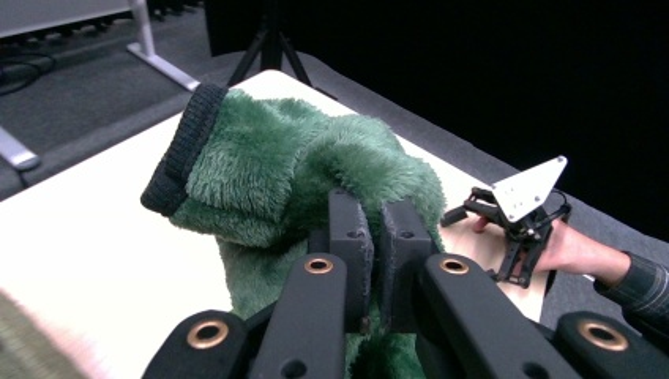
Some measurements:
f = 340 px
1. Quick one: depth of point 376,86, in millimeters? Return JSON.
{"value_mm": 1597}
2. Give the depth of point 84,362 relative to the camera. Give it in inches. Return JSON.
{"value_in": 12}
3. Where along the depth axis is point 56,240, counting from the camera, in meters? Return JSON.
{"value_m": 0.38}
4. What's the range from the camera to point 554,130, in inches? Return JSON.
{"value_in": 49}
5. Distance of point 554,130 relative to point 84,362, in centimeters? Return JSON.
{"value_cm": 144}
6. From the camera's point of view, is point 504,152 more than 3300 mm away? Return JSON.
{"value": false}
